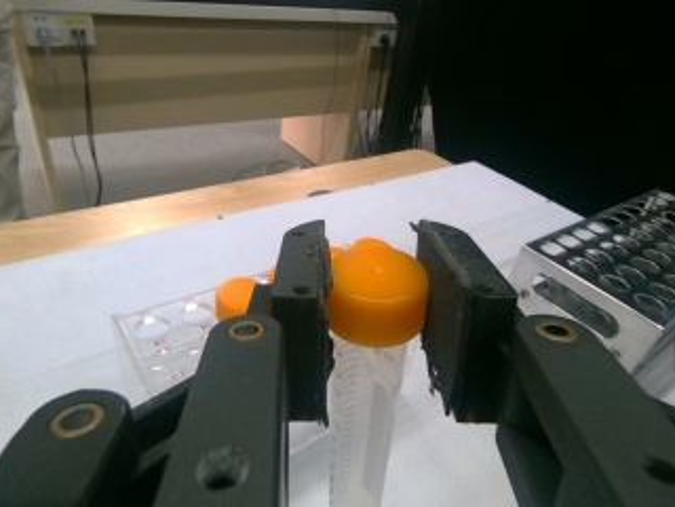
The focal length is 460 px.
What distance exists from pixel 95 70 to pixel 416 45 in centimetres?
98.6

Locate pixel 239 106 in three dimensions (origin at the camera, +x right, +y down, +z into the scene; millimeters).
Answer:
(-354, -528, 1639)

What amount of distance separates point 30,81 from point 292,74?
0.837m

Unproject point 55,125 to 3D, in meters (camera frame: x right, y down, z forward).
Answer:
(-0.842, -0.382, 1.336)

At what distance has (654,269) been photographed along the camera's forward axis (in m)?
0.340

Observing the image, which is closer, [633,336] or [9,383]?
[9,383]

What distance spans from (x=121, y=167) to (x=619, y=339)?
2.080 metres

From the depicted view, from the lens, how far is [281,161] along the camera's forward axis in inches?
89.38

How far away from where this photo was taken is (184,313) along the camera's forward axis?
0.794 ft

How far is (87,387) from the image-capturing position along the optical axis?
276 millimetres

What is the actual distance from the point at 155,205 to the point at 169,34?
1.138 metres

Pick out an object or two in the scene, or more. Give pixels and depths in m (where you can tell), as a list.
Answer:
- clear rack [169, 339]
- metal rack [635, 265]: 0.340 m

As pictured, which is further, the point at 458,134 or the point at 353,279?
the point at 458,134

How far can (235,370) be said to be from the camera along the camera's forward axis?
6.2cm

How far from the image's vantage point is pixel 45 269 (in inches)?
14.16

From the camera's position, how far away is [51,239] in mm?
422

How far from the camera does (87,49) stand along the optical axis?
1288 mm

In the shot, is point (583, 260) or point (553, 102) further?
point (553, 102)
